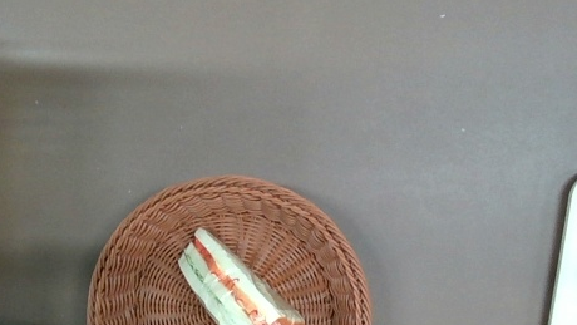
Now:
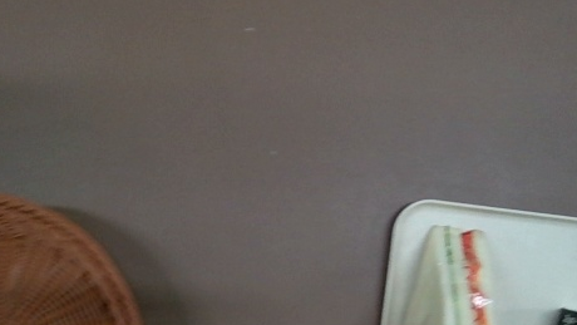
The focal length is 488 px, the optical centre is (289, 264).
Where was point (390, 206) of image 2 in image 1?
[565, 174]
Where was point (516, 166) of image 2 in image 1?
out of view
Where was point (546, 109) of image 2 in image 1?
out of view
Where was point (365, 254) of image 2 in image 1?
[542, 217]
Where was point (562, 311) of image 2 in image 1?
out of view
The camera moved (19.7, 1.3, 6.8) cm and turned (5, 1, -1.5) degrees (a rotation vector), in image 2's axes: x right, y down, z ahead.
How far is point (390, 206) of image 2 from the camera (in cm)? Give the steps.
Same point in image 1: (565, 174)
Lens distortion: small
Corrected for the turn = (565, 174) rotated by (-5, -1, 1.5) degrees = (552, 225)
Parallax in x = 552 − 390 = 162 px
Pixels from centre = 552 − 289 = 263 px
Depth = (focal length × move right − pixels from centre × move ahead) / parallax = (488 × 19.7 − 263 × 6.8) / 162 = (9613.6 − 1788.4) / 162 = 7825.2 / 162 = 48.3 cm
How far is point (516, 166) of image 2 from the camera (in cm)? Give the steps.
Same point in image 1: out of view, so can't triangulate
Depth by eye ≈ 47.3 cm
